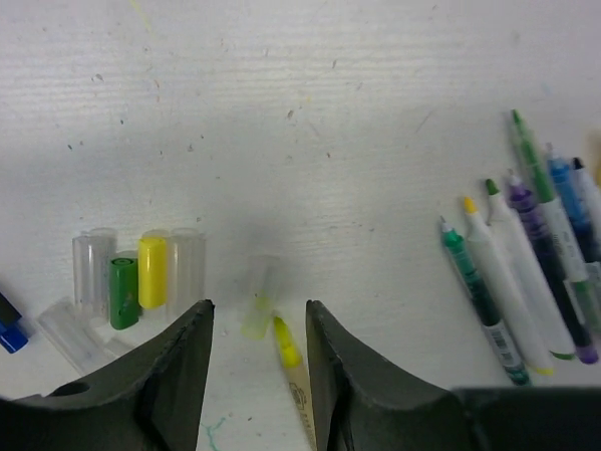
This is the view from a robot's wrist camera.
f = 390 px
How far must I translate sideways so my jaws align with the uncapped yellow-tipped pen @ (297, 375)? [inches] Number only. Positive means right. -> 0.6
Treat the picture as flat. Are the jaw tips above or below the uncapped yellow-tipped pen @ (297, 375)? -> above
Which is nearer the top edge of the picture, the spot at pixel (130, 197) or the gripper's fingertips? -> the spot at pixel (130, 197)
